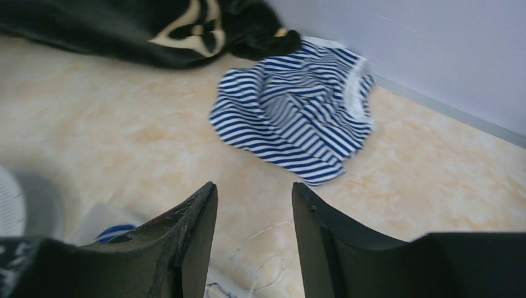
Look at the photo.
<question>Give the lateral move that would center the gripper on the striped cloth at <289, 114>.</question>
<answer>0.040 meters right</answer>
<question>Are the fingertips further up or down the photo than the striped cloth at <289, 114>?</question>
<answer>Down</answer>
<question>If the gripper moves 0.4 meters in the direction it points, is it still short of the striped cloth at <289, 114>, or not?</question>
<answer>Nope</answer>
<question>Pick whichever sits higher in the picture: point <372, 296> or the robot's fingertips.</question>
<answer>The robot's fingertips</answer>
